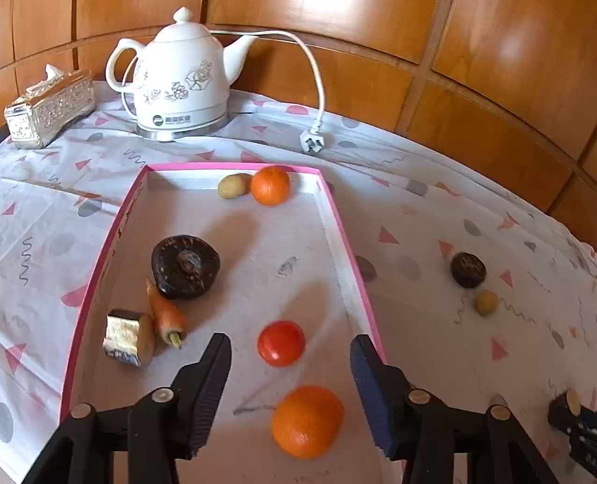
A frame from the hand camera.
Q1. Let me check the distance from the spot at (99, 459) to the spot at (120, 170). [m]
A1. 0.340 meters

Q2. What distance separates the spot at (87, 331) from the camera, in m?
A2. 0.141 meters

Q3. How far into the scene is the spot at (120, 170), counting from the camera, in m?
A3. 0.299 meters

